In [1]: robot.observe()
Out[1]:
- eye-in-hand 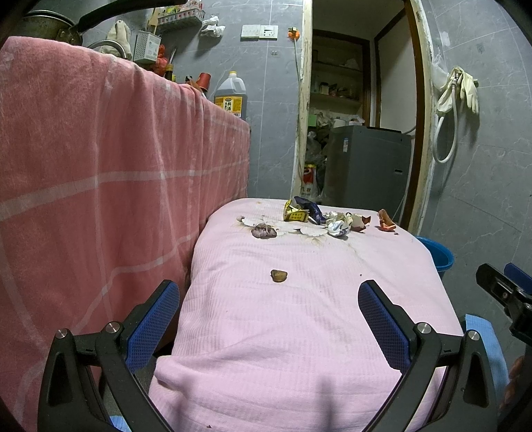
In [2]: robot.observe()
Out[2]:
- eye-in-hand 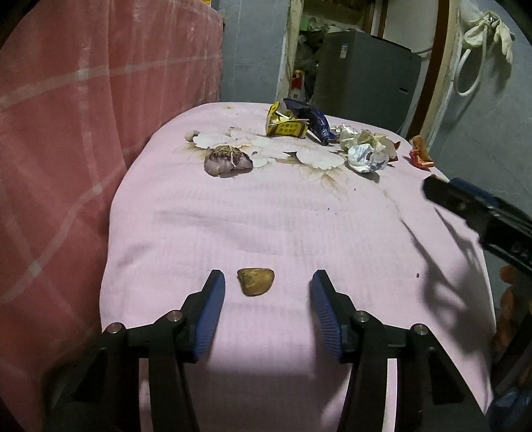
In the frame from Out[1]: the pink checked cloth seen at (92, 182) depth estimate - 5.1 inches
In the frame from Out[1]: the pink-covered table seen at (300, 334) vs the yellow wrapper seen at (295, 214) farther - the yellow wrapper
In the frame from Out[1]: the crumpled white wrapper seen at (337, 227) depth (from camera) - 14.8 inches
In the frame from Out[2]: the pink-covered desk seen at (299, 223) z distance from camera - 5.8 inches
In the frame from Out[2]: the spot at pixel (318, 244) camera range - 5.4 inches
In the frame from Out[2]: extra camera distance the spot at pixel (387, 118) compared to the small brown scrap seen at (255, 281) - 36.9 inches
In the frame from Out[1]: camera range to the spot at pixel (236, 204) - 21.4 inches
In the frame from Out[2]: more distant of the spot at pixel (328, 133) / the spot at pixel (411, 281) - the spot at pixel (328, 133)
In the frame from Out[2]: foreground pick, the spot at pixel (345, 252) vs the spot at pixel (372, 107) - the spot at pixel (345, 252)
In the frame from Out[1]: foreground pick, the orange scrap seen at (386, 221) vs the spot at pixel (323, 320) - the spot at pixel (323, 320)
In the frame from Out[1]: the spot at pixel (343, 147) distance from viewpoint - 52.6 inches
